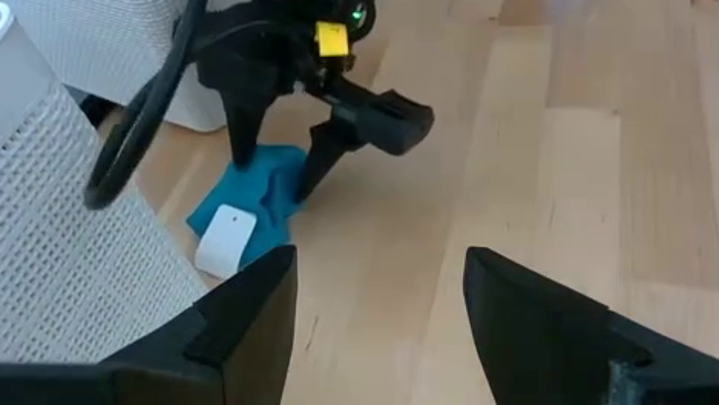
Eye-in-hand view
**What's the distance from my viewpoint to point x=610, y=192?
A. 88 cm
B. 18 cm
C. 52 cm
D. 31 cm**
D

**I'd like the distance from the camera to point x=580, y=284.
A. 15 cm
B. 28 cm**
B

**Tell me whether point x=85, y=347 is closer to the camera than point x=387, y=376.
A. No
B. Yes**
B

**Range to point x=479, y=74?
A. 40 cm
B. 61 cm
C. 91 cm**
A

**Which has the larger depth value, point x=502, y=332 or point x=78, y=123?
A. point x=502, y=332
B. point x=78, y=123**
B

